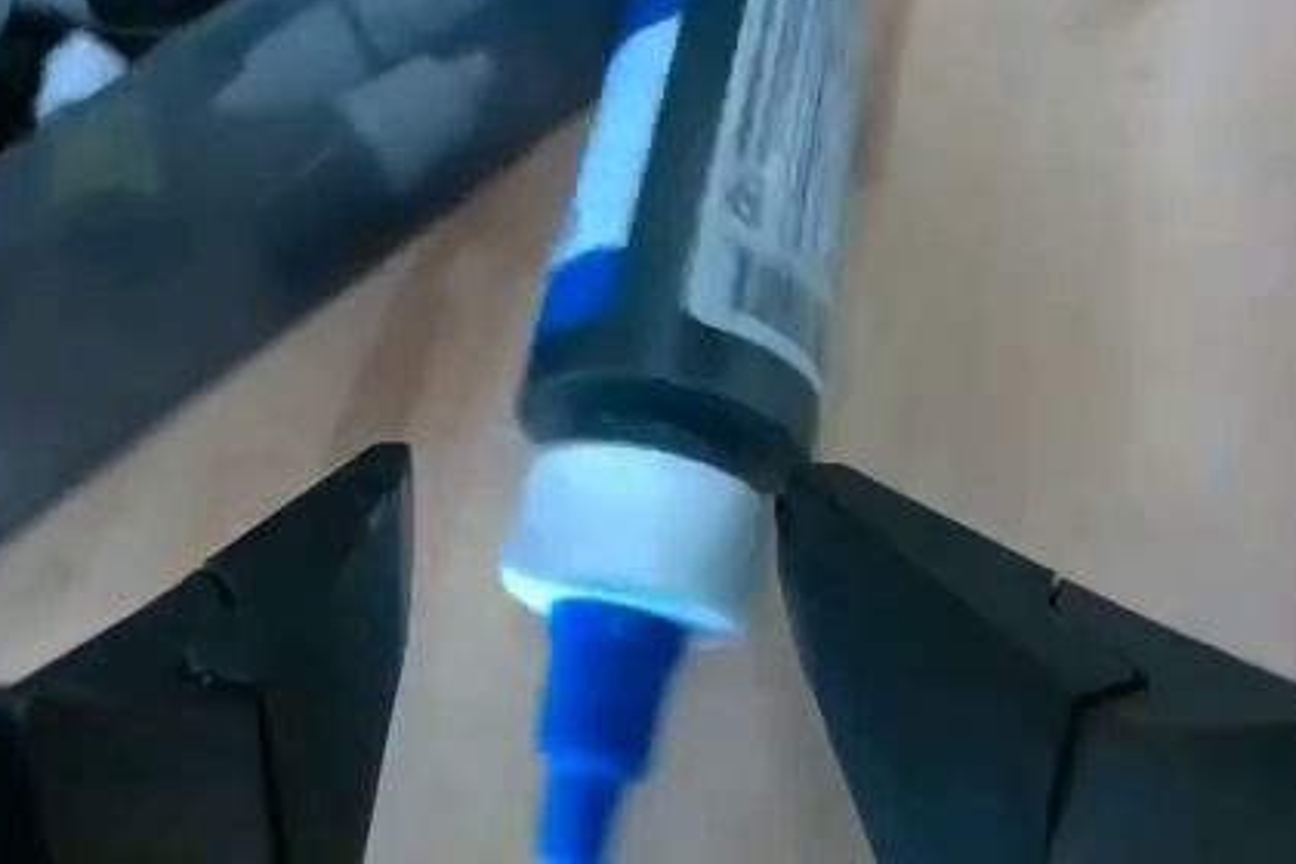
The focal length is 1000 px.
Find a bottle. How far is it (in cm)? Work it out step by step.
Location: (677, 344)
Edge pixels: (532, 356), (817, 413)
Size in pixels = √((817 - 532)² + (413 - 356)²) = 291 px
True size ≈ 3.1 cm
Distance from the camera = focal length · true size / size in pixels = 1000 · 3.1 / 291 = 10.7 cm
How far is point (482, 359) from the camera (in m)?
0.148
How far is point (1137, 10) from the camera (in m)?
0.155
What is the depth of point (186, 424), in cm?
15.4
